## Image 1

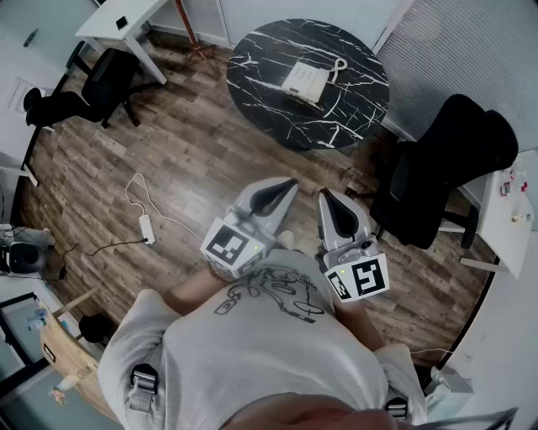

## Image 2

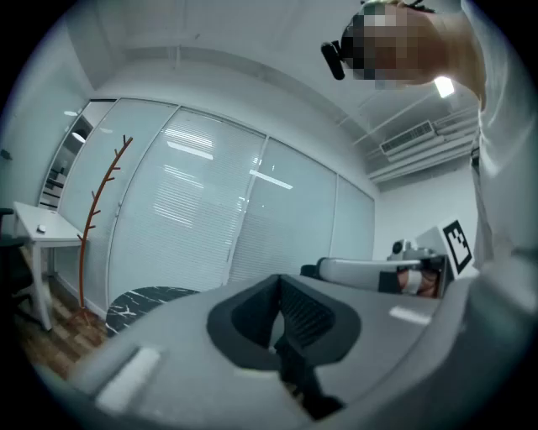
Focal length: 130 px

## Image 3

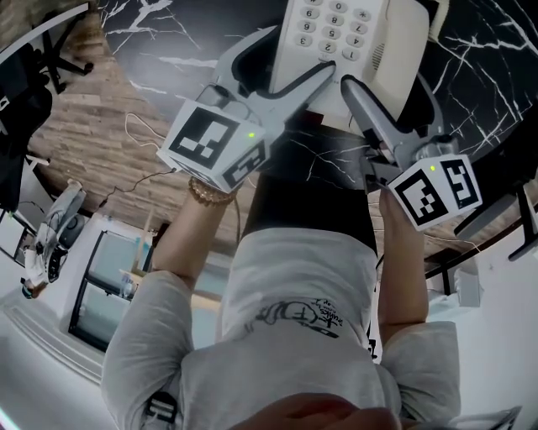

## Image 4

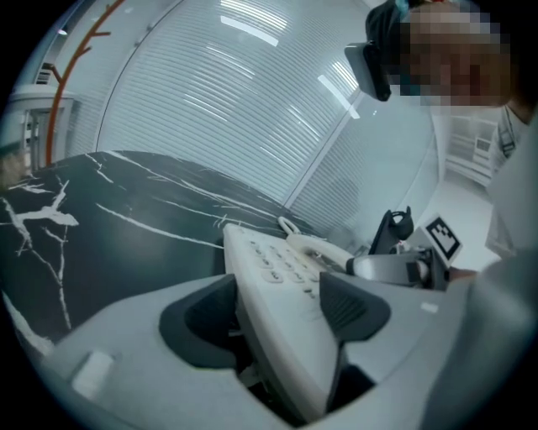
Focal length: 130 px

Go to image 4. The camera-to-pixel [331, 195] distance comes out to 70 cm.
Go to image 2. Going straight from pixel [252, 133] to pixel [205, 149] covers 59 cm.
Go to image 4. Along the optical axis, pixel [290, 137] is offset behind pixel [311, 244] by 39 cm.
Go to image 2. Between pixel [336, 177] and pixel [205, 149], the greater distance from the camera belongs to pixel [336, 177].
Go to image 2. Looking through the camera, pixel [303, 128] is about 175 cm away.
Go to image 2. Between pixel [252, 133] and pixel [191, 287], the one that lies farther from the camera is pixel [252, 133].
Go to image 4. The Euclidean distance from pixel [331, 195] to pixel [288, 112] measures 49 cm.
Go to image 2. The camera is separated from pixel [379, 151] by 218 cm.
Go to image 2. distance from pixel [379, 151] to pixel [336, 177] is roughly 163 cm
